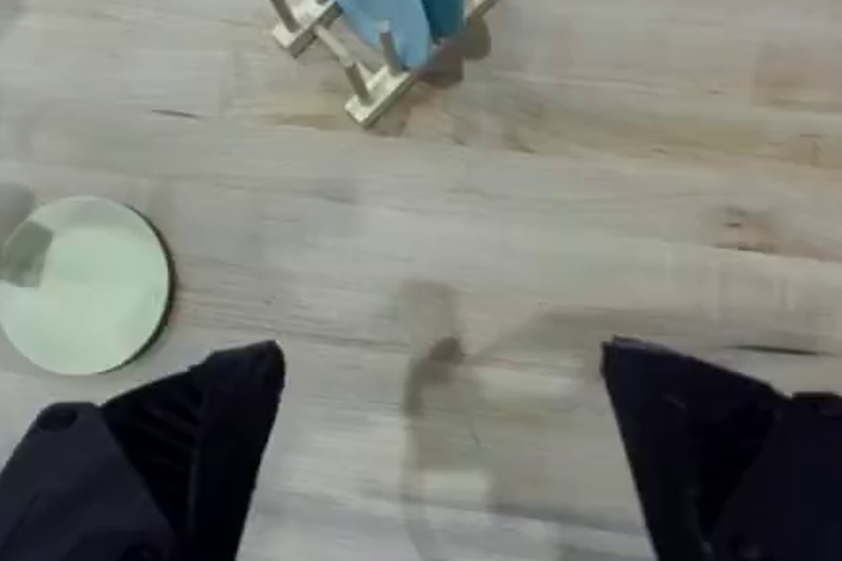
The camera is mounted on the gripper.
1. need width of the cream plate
The cream plate has a width of 120 mm.
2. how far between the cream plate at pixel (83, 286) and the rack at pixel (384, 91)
The straight-line distance between the cream plate and the rack is 231 mm.
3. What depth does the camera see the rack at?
The rack lies at roughly 437 mm from the camera.
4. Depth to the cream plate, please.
Looking through the camera, the cream plate is about 456 mm away.
